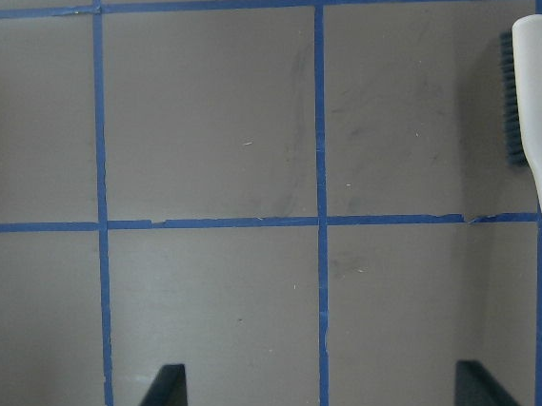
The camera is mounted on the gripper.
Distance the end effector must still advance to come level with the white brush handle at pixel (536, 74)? Roughly 0.275 metres.
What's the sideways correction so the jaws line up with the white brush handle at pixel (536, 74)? Close to 0.222 metres to the right.
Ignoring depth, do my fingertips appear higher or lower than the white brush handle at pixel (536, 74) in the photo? In the photo, the fingertips appear lower than the white brush handle at pixel (536, 74).
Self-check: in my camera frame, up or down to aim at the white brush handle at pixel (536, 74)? Should be up.
